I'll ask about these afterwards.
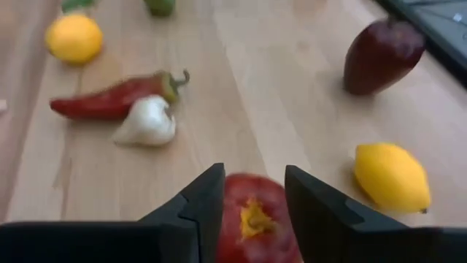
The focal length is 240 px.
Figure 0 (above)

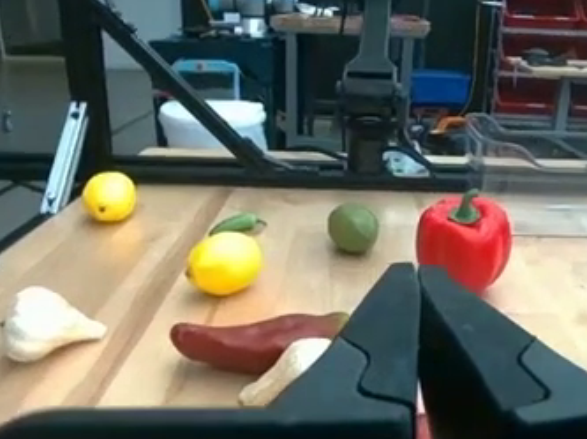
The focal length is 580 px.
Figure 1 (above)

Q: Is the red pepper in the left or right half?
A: right
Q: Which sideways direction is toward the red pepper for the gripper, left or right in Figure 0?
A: left
